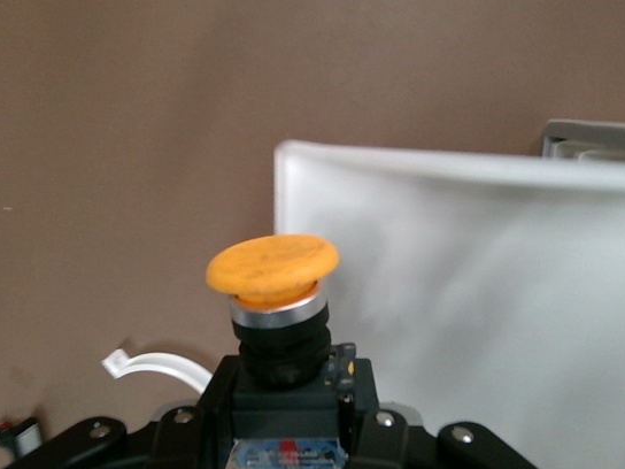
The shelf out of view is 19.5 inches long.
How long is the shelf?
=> The shelf is 19.5 inches long.
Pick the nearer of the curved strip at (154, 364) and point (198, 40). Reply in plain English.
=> Point (198, 40) is in front.
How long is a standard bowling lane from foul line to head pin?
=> A standard bowling lane is 60 feet from the foul line to the head pin.
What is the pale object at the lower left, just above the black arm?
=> It is a curved white strip with a squared end.
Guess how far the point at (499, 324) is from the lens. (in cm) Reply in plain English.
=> Close to 21 centimeters.
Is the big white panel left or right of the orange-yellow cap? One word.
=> Right
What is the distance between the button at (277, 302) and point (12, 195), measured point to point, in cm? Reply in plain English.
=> Approximately 47 centimeters.
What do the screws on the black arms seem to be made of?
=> Shiny metal
